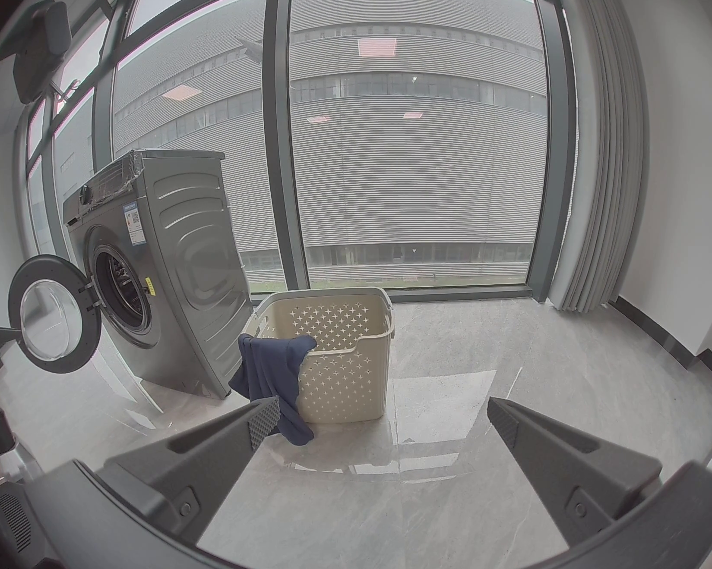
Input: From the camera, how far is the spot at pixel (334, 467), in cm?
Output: Approx. 51.1 cm
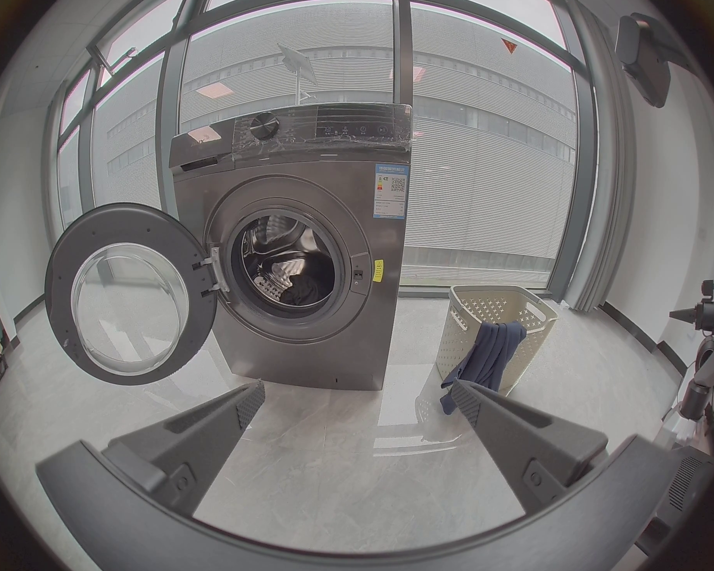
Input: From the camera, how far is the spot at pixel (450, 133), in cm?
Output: Approx. 94.6 cm
